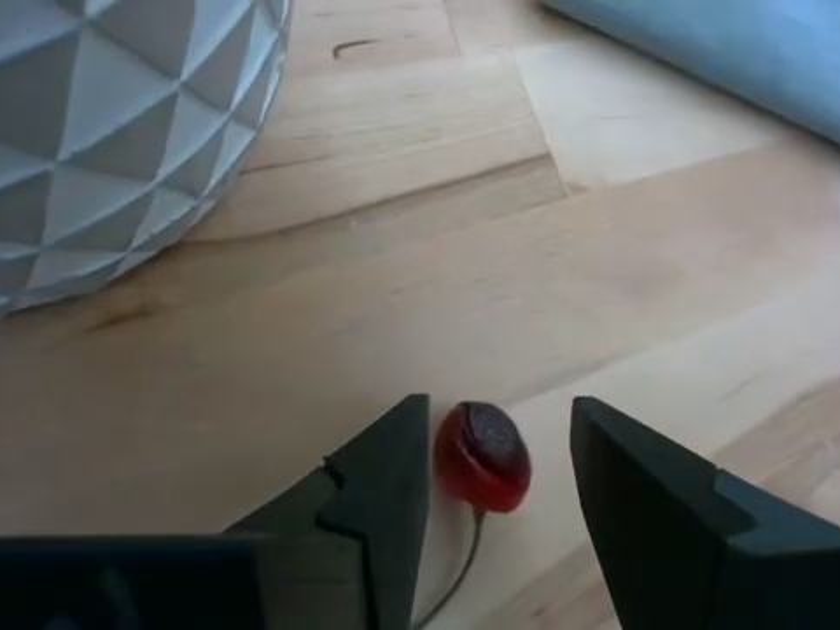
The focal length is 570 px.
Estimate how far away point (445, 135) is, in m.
0.14
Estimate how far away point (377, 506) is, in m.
0.06
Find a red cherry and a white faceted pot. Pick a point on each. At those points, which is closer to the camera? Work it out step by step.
Red cherry: at (483, 462), depth ~ 10.3 cm
White faceted pot: at (79, 105), depth ~ 5.8 cm
Depths: 5.8 < 10.3
Closer: white faceted pot
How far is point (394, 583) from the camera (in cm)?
7.3
